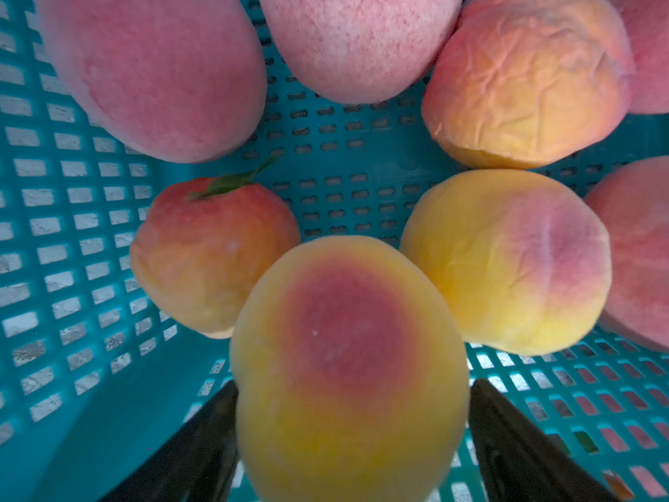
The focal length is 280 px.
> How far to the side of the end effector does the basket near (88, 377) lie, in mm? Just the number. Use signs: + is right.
-121
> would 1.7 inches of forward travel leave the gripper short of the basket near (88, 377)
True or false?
False.
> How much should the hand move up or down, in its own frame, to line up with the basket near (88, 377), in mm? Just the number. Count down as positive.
21
